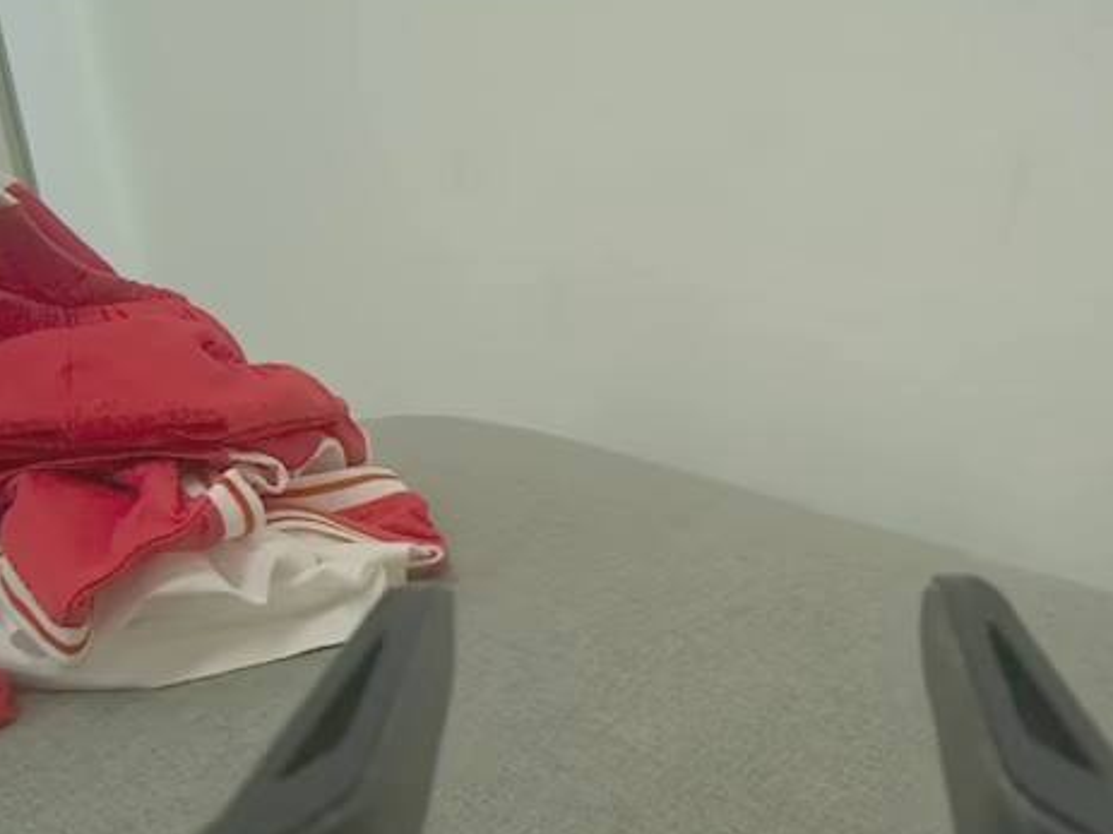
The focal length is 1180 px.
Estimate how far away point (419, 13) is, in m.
0.784
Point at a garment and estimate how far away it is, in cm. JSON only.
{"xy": [34, 496], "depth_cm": 37.6}
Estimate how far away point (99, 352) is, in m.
0.383
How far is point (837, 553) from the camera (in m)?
0.465
